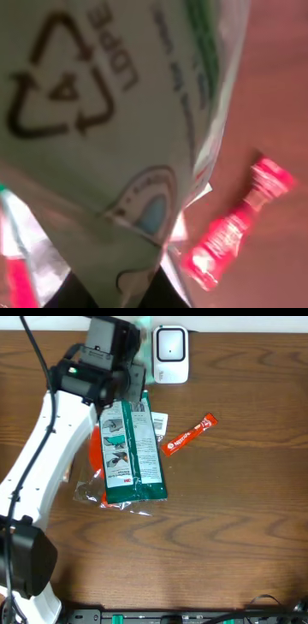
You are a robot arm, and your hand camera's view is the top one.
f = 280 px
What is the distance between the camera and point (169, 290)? Approximately 0.062 metres
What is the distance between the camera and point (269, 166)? Approximately 0.368 metres
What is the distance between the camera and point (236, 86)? Approximately 0.396 metres
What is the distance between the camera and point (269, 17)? Approximately 0.442 metres
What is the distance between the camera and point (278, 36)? Approximately 0.434 metres
